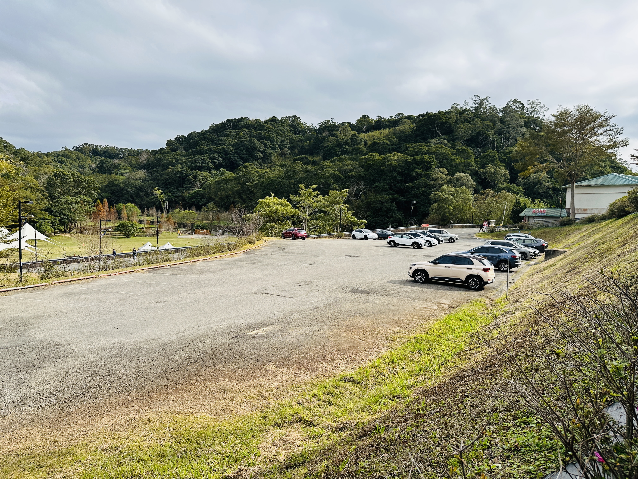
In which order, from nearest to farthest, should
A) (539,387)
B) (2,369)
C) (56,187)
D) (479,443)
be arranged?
1. (479,443)
2. (539,387)
3. (2,369)
4. (56,187)

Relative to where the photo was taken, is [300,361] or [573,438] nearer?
[573,438]

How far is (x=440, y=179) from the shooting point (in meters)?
79.8

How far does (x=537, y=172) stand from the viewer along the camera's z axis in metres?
67.9

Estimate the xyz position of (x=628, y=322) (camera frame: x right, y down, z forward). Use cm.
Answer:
(255, 68, 301)

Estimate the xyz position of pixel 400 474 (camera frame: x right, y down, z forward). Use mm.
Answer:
(756, 2170, 3377)

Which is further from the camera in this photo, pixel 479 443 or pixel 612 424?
pixel 479 443

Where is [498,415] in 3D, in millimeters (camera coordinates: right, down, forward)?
(1894, 1855, 3865)

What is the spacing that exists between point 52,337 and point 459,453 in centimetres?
1082

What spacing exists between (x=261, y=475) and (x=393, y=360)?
424cm

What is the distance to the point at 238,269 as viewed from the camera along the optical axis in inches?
866

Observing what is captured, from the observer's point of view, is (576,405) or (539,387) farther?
(539,387)

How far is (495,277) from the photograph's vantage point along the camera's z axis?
19.3 m

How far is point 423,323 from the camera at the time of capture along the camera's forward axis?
10.8 metres

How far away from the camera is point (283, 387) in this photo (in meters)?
6.80

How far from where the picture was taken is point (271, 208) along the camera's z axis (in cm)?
5206

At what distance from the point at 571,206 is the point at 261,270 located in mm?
46208

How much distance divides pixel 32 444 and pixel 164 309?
7.61 meters

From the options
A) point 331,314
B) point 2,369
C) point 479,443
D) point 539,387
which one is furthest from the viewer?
point 331,314

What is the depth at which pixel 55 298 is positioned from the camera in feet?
45.4

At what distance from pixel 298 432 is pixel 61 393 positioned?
4.65 meters

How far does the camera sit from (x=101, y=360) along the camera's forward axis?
8.15 meters

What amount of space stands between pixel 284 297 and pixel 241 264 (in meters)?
10.3
